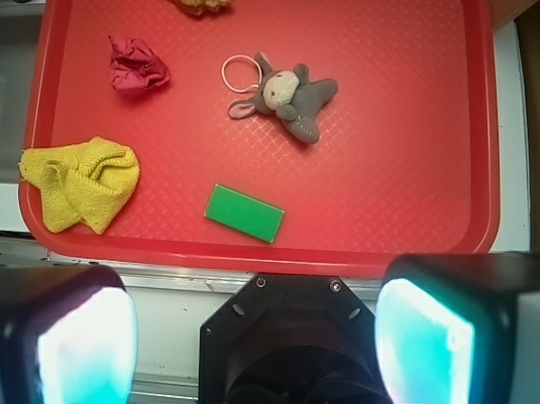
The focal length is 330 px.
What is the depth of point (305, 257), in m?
0.28
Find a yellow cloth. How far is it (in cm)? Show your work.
Pixel: (80, 180)
Opposite edges: (41, 195), (138, 178)
Apparent size = √((138 − 41)² + (195 − 178)²) = 98 px
Physical size ≈ 8.1 cm
Distance from the camera = focal length × physical size / apparent size = 330 × 8.1 / 98 = 27.3 cm
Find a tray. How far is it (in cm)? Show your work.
Pixel: (392, 193)
Opposite edges: (32, 90), (495, 116)
Apparent size = √((495 − 32)² + (116 − 90)²) = 464 px
Physical size ≈ 42.0 cm
Distance from the camera = focal length × physical size / apparent size = 330 × 42.0 / 464 = 29.9 cm
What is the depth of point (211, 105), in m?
0.30
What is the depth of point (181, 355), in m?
0.28
